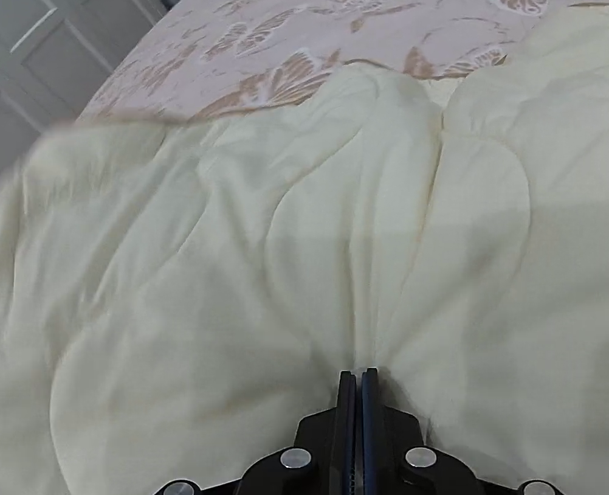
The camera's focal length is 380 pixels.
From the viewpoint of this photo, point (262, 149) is 7.5 inches away.
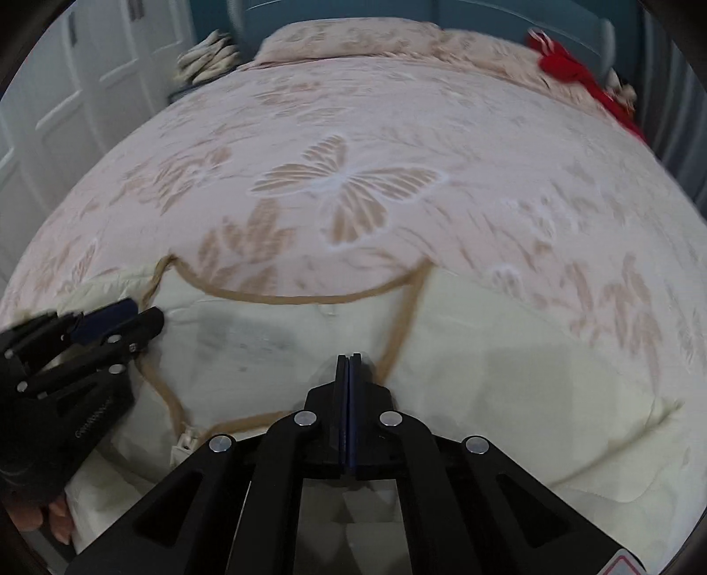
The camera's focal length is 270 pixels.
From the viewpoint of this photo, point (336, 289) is 5.8 inches away.
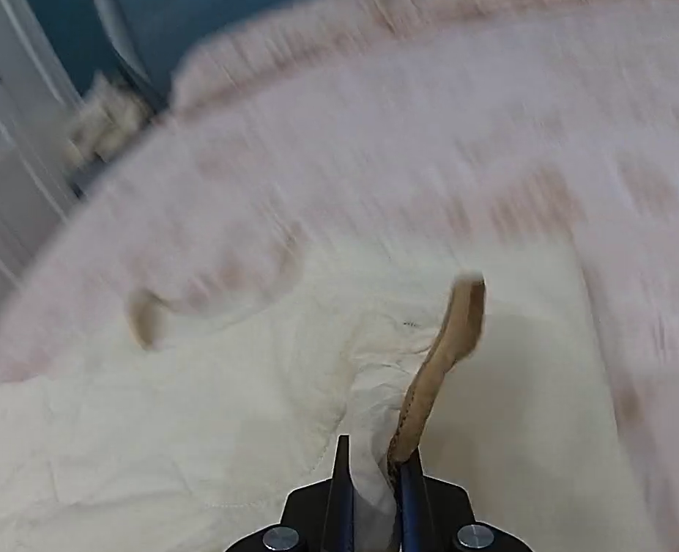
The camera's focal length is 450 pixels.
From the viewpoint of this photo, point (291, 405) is 8.9 inches away.
